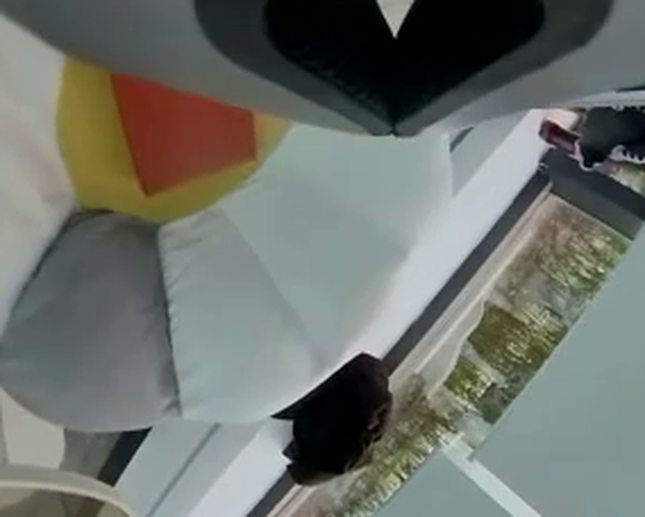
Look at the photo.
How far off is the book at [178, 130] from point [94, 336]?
11.2 inches
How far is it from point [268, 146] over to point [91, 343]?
16.1 inches
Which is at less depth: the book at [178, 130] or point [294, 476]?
The book at [178, 130]
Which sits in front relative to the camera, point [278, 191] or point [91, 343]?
Point [91, 343]
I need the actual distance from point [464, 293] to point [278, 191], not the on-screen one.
24.9 inches
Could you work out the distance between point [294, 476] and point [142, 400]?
17.8 inches
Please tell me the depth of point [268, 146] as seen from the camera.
23.6 inches
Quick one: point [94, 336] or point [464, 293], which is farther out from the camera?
Point [464, 293]
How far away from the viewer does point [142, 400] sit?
17.8 inches
